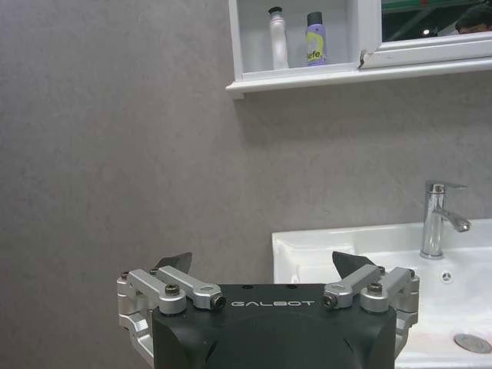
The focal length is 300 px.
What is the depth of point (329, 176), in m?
0.811
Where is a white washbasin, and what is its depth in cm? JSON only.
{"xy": [455, 282], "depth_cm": 69.8}
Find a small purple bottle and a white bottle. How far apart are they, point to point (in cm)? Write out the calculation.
Small purple bottle: at (317, 32), depth ≈ 68.1 cm
White bottle: at (277, 23), depth ≈ 69.6 cm
Gap across the image ≈ 9.2 cm
Depth gap = 69.6 - 68.1 = 1.5 cm
Distance = √(gap across the image² + depth gap²) = √(9.2² + 1.5²) = 9.3 cm
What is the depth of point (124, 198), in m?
0.863
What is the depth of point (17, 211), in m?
0.896
